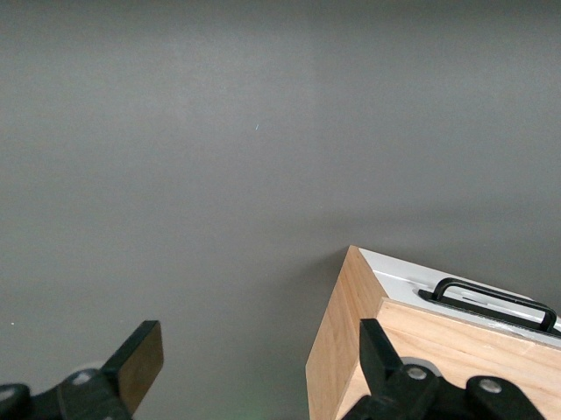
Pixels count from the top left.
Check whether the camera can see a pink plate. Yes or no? No.
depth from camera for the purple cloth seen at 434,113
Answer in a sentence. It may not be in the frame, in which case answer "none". none
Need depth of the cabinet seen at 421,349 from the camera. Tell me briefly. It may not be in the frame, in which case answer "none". Roughly 40.3 centimeters.
